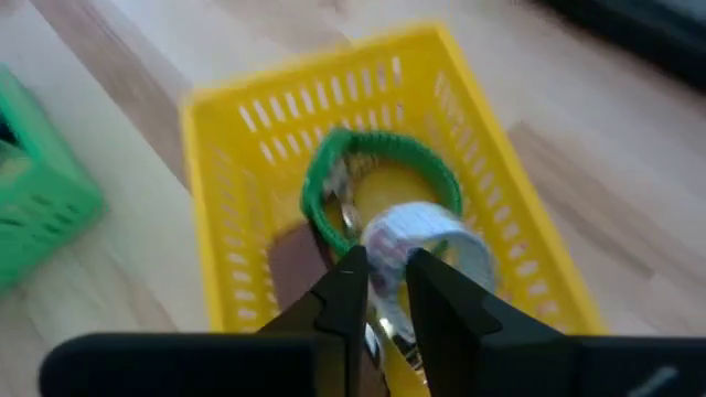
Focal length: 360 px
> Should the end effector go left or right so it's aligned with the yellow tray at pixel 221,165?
Left.
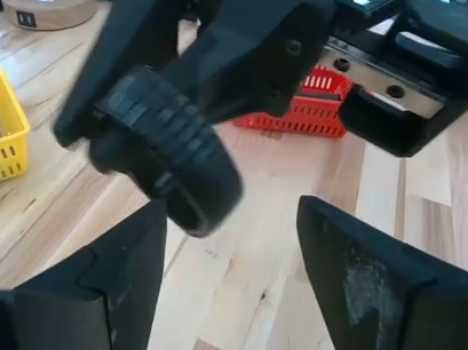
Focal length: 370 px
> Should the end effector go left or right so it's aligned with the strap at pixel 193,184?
Left.
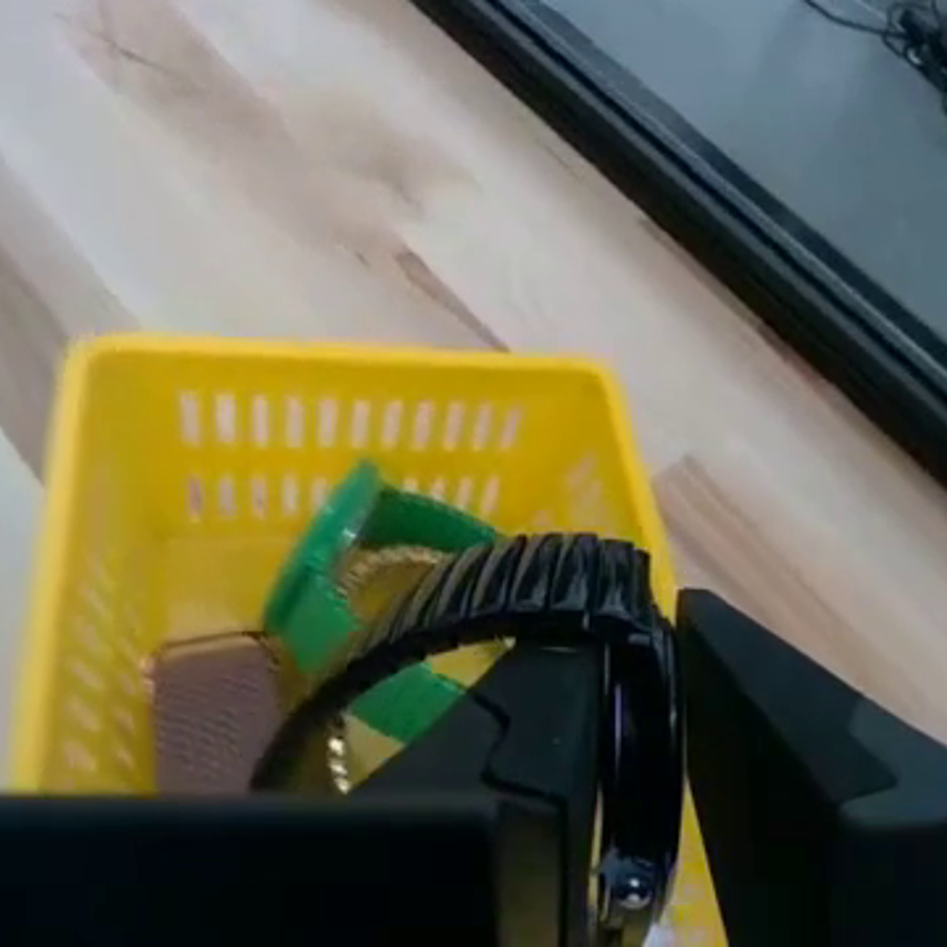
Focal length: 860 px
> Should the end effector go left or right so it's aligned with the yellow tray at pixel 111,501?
Left.
